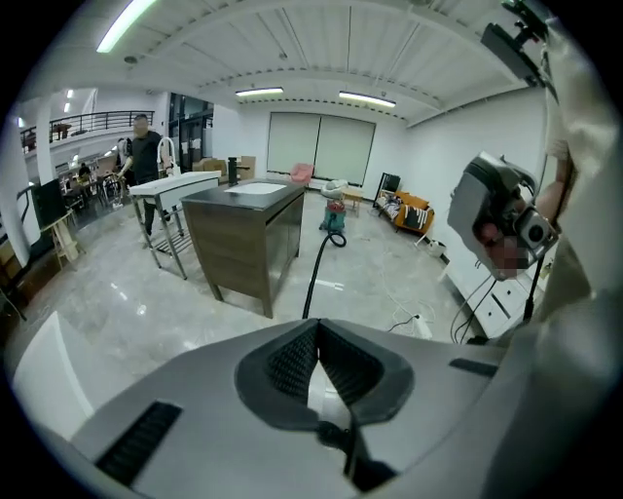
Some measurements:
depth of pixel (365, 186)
4.619m
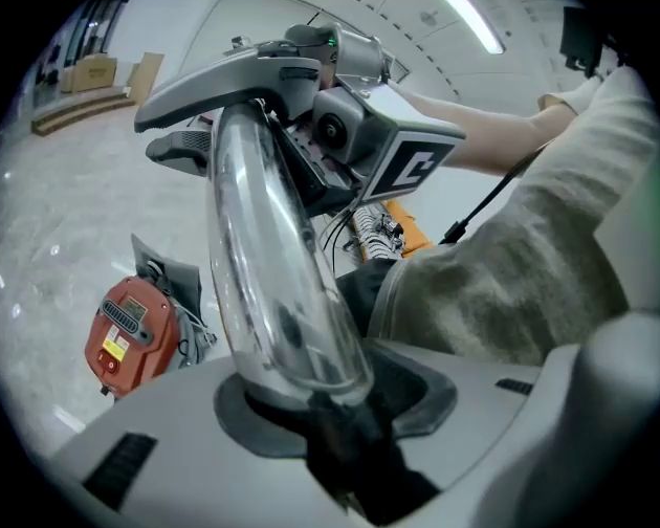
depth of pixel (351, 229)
2.144m
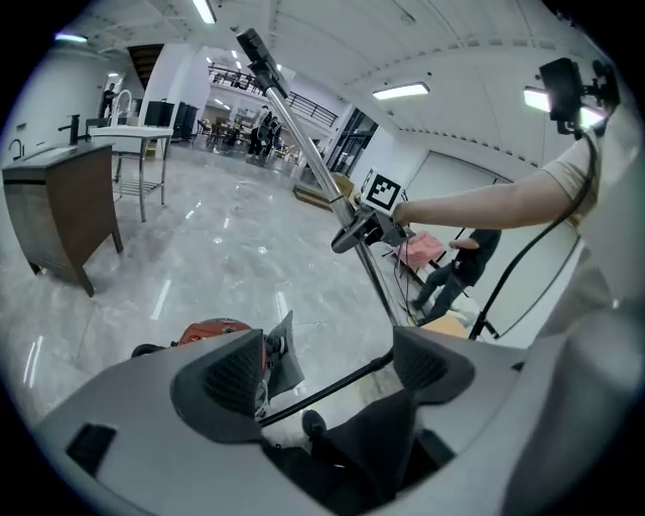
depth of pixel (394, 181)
0.236m
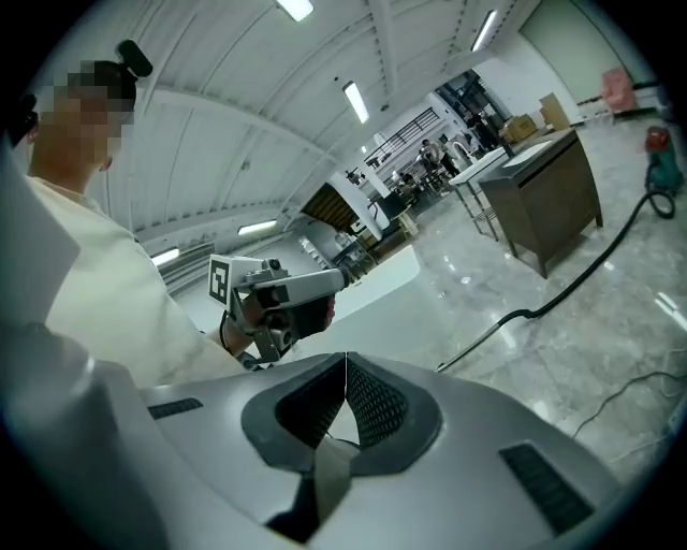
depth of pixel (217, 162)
1.493m
